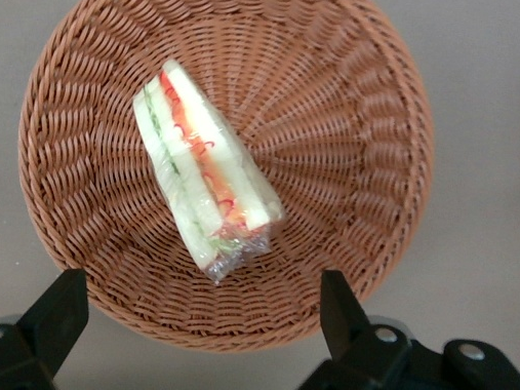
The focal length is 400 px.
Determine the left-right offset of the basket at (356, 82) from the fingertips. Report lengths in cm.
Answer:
Looks like 10.4 cm to the right.
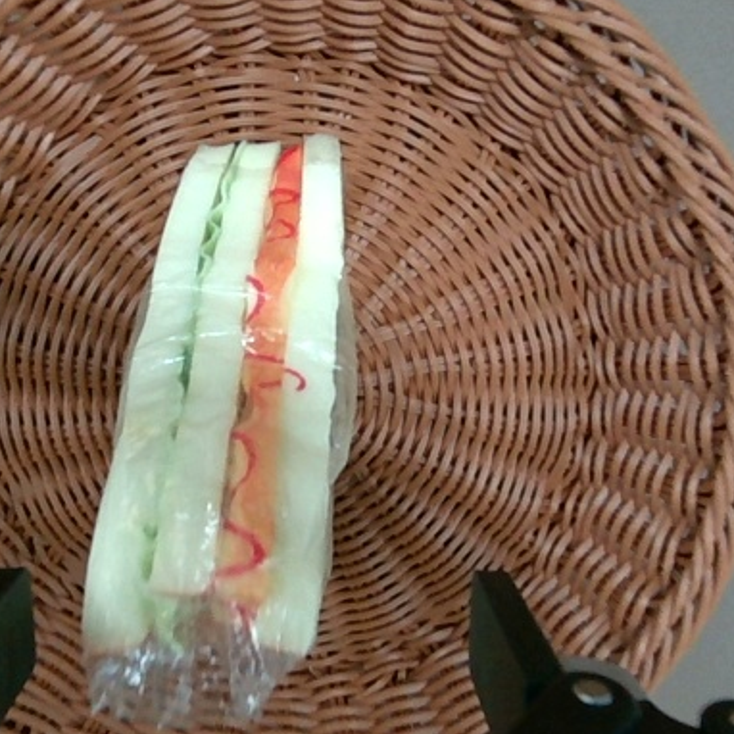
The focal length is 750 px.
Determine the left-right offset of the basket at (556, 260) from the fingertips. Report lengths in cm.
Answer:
Looks like 9.5 cm to the right.
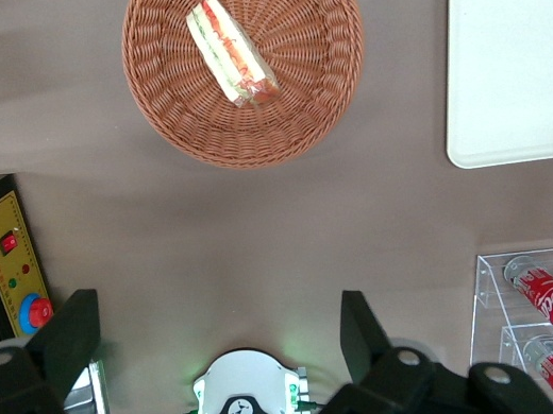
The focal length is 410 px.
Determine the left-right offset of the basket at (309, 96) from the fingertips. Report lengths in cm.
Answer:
Looks like 9.0 cm to the right.
